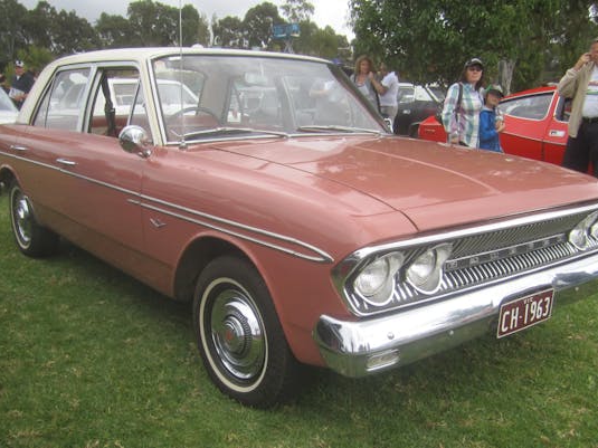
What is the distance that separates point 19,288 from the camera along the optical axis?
4.05 metres

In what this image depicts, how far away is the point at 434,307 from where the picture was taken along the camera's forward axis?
2115 millimetres

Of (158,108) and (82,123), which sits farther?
(82,123)

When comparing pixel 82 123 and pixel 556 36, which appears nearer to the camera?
pixel 82 123

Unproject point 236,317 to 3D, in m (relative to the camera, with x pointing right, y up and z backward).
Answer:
(-0.28, -0.42, -2.54)

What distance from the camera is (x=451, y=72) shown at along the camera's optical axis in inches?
373

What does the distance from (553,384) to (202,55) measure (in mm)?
2566

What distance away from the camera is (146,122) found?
317 centimetres

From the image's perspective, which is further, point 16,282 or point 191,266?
point 16,282

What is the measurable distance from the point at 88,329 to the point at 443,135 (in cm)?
532

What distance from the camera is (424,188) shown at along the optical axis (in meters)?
2.31

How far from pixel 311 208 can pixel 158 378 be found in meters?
1.36

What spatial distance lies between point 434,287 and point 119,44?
75111 mm

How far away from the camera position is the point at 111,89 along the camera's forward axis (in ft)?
12.3

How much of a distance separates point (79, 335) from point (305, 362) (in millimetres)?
1745

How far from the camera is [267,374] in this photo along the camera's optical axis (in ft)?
7.95

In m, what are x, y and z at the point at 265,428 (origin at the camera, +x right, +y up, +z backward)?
(-0.14, -0.87, -2.43)

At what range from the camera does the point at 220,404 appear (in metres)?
2.61

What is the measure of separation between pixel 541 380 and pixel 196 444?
170 centimetres

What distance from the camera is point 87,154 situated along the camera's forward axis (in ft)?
11.2

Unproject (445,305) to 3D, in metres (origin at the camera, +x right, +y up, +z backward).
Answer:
(0.55, -0.31, -2.14)

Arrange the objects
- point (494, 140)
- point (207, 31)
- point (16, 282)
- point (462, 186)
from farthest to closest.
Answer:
point (207, 31) > point (494, 140) > point (16, 282) > point (462, 186)

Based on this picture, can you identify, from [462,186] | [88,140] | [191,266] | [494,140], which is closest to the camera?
[462,186]
